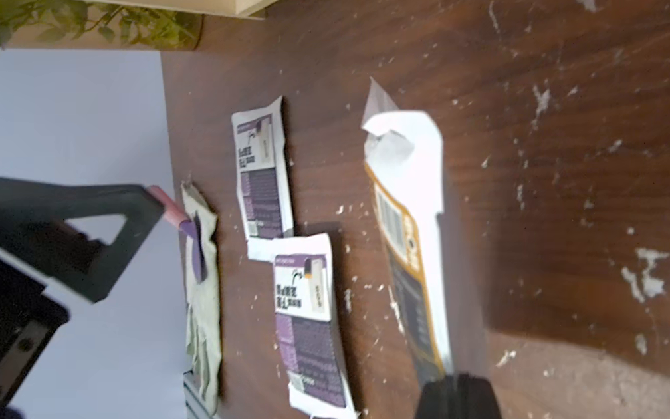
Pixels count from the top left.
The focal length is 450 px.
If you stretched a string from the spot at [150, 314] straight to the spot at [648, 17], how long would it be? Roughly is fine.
827 millimetres.
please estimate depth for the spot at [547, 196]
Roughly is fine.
154 millimetres.
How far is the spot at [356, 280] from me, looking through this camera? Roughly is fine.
292 millimetres.
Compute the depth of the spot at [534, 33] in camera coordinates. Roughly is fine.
149 millimetres.
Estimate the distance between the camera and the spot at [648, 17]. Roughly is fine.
113 millimetres.
